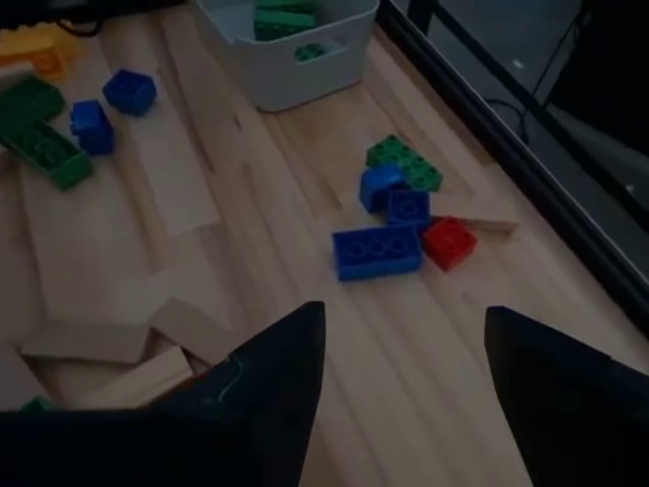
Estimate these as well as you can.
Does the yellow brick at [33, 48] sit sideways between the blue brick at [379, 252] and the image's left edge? Yes.
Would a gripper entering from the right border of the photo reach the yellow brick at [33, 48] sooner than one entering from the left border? No.
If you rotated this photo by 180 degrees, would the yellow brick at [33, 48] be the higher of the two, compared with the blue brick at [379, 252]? No.
